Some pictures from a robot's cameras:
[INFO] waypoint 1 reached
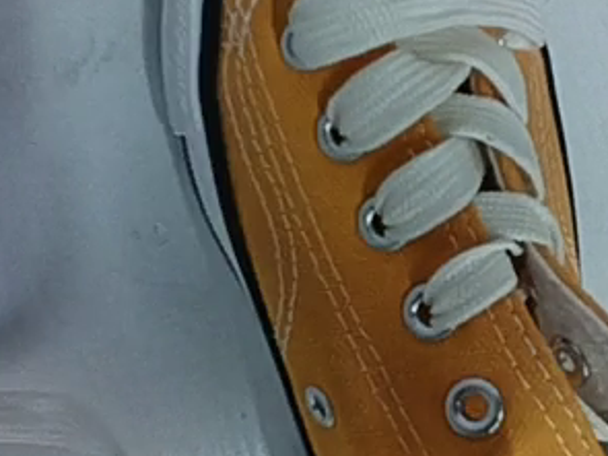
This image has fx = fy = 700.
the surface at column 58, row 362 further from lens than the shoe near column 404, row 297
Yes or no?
yes

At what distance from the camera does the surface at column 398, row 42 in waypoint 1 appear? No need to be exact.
11 centimeters

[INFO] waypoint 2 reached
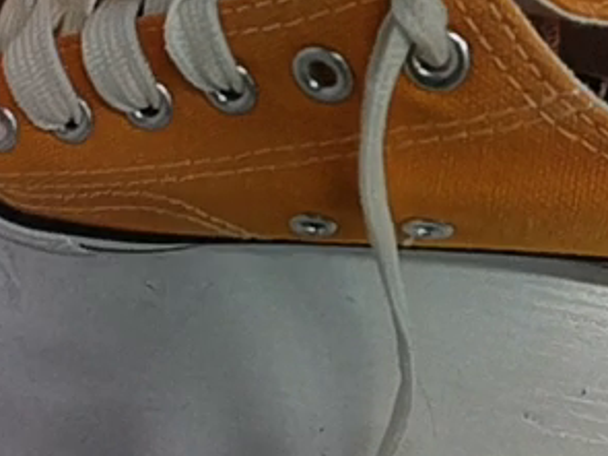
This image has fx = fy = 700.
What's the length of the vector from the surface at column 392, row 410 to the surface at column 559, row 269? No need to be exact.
5 centimeters

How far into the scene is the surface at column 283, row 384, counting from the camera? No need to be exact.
16 centimeters

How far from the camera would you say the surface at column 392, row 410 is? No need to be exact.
15 centimeters

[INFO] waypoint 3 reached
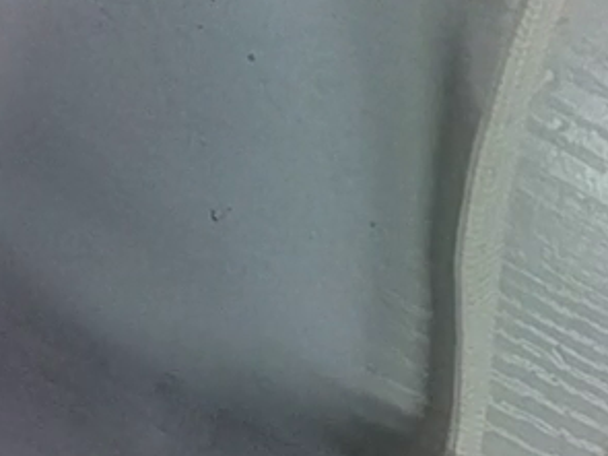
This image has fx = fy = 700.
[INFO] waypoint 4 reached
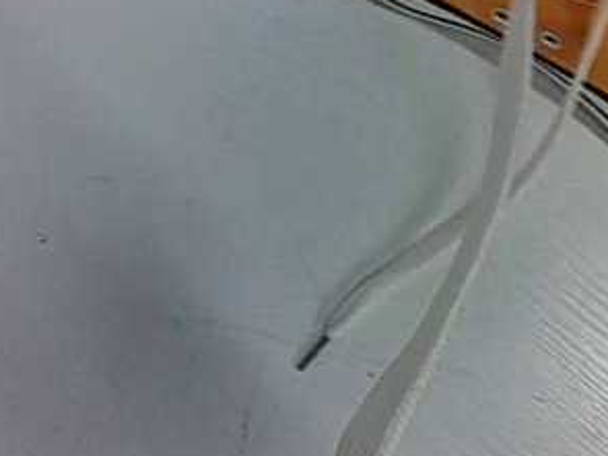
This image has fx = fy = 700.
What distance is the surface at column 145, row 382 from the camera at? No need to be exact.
28 centimeters

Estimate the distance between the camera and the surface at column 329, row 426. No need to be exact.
27 centimeters

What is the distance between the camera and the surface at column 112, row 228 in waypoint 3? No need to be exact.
11 centimeters

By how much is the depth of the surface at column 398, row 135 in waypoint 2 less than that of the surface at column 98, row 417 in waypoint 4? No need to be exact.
18 centimeters

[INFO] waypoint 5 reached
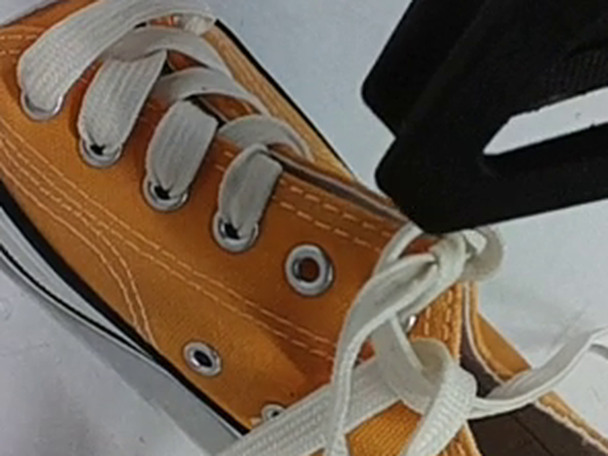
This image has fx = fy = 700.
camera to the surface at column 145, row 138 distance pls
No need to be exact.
14 centimeters

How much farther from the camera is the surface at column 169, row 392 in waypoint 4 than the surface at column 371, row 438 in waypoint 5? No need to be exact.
15 centimeters

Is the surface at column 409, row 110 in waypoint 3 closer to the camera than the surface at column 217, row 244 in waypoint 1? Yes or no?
yes

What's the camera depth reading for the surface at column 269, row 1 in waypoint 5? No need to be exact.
24 centimeters

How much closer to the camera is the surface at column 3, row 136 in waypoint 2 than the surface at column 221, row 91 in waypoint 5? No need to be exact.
3 centimeters

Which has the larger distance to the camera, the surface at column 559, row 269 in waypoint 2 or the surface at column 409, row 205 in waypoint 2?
the surface at column 559, row 269 in waypoint 2

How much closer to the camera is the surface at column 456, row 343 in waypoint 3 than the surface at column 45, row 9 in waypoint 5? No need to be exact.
4 centimeters

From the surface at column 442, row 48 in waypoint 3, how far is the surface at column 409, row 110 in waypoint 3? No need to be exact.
1 centimeter

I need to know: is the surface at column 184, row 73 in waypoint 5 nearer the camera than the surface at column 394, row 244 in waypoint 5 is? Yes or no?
no

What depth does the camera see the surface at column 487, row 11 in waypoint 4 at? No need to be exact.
24 centimeters

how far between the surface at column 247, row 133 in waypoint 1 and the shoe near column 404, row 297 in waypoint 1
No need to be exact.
4 centimeters

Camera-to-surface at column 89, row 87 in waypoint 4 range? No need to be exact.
30 centimeters

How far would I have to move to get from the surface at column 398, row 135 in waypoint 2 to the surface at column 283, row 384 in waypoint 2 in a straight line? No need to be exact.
8 centimeters

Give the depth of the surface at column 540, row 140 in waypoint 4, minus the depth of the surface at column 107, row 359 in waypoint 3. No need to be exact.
15 centimeters

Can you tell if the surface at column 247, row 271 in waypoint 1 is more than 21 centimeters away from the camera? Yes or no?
no

